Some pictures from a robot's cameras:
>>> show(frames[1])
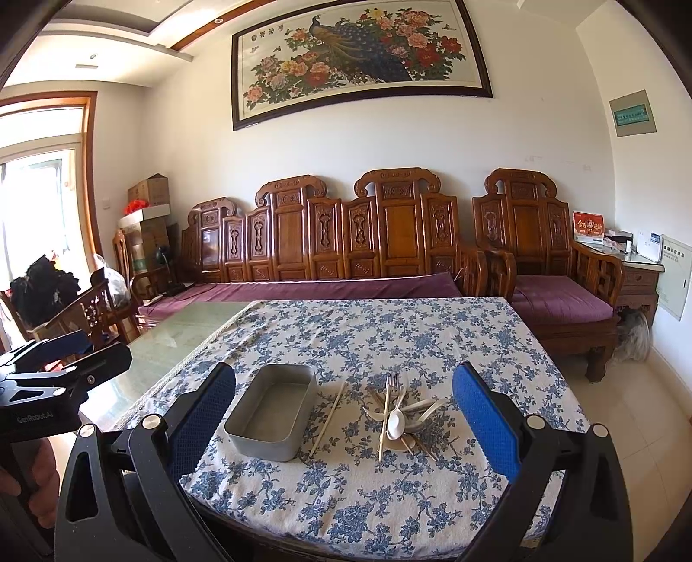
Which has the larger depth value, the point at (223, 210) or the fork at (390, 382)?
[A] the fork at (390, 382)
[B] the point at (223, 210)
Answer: B
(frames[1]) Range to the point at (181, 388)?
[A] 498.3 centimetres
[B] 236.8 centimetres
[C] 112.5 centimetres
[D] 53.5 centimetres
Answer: D
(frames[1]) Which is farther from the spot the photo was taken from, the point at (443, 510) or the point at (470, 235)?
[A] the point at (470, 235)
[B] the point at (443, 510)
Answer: A
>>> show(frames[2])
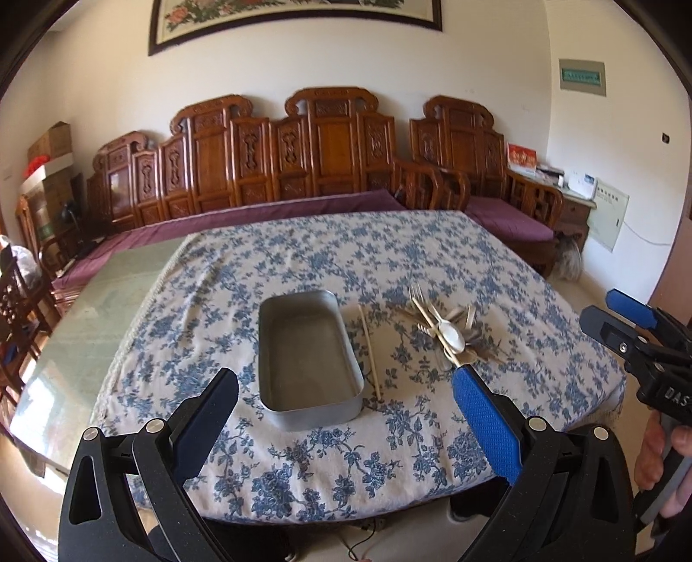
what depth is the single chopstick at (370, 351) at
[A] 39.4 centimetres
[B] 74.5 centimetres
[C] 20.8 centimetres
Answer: A
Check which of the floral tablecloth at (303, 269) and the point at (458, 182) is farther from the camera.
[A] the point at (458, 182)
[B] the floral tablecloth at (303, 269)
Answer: A
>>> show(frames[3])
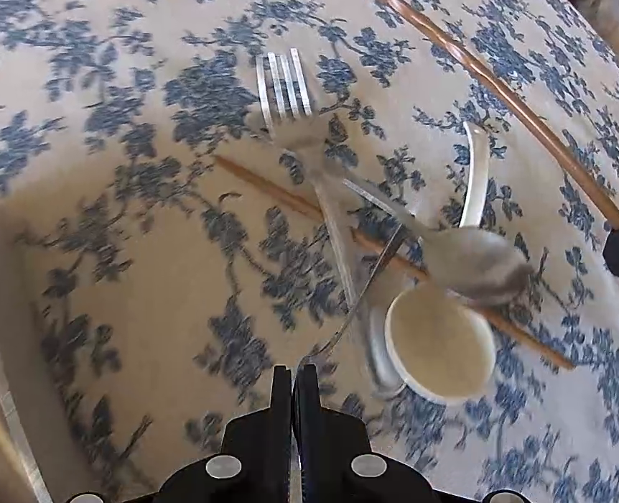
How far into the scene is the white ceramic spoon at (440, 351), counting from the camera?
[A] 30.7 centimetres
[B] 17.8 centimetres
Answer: B
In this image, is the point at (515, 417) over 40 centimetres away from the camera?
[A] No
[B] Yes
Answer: A
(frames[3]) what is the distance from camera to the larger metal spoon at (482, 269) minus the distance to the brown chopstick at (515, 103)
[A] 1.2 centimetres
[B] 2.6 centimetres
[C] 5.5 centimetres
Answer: C
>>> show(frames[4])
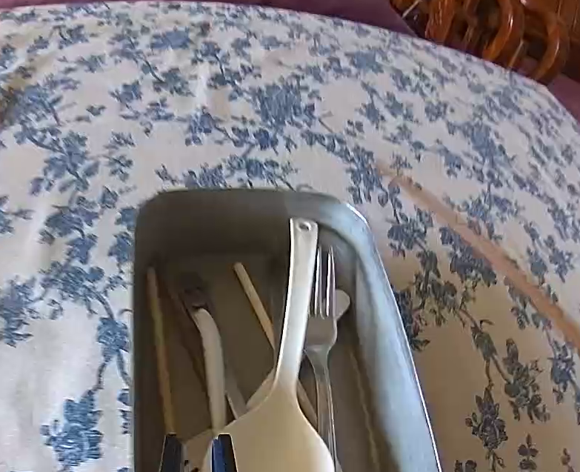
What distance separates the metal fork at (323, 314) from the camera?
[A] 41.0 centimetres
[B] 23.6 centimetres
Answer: B
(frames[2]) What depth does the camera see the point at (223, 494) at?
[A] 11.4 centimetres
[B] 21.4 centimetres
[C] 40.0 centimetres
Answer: B
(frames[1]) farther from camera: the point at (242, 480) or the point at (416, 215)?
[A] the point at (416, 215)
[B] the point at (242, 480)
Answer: A
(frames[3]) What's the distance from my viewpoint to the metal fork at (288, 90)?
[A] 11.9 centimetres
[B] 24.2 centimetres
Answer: B
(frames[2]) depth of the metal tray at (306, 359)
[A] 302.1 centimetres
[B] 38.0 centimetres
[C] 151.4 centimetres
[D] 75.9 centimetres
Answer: B
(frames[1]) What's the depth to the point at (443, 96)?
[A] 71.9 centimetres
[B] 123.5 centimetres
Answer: B
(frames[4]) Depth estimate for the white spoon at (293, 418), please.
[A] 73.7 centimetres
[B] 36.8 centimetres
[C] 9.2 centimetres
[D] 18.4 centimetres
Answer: D
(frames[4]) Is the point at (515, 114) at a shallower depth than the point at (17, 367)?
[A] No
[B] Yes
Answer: A
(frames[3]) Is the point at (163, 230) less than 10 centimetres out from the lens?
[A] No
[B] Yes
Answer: A
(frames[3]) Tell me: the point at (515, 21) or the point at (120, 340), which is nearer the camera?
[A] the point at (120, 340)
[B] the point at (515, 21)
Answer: A
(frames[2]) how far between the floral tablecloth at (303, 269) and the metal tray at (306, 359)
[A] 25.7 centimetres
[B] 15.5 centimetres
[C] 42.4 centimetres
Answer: A
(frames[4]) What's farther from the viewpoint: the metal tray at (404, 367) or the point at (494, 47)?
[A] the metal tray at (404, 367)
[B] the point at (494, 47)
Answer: B
